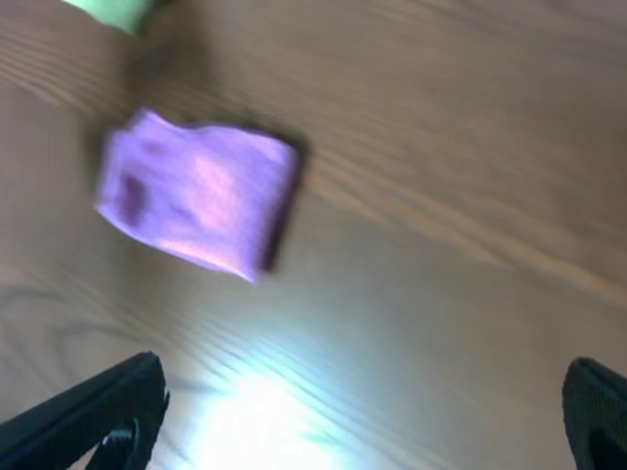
Tell me which way, left or right, the TCP should go for the purple cloth at (196,182).
(A) left (B) right
=> (A)
